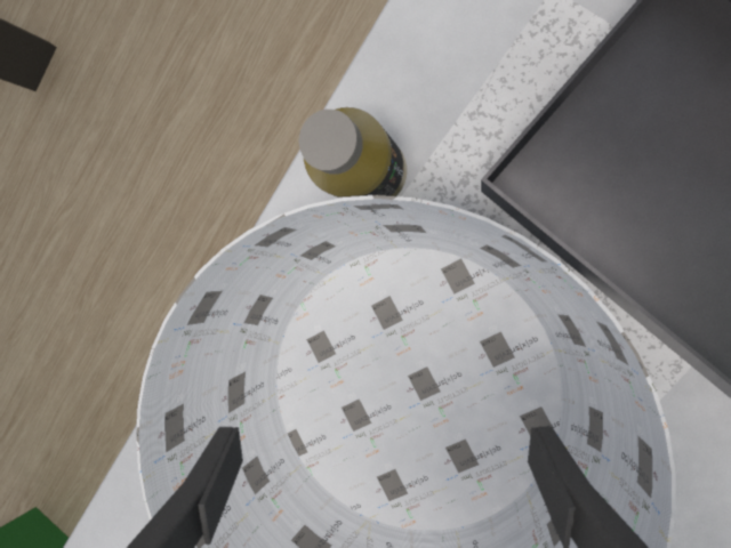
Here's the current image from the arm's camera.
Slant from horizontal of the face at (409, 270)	0°
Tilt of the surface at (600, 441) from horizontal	77°
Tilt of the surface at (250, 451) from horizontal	76°
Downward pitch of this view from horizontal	76°
